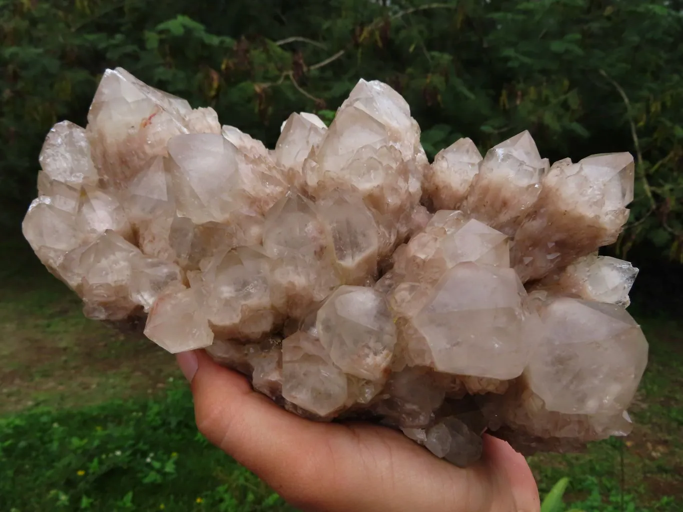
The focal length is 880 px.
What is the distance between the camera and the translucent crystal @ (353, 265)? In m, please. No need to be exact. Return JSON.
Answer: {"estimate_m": 0.33}
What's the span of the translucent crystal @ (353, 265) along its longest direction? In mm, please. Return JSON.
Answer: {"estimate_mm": 240}
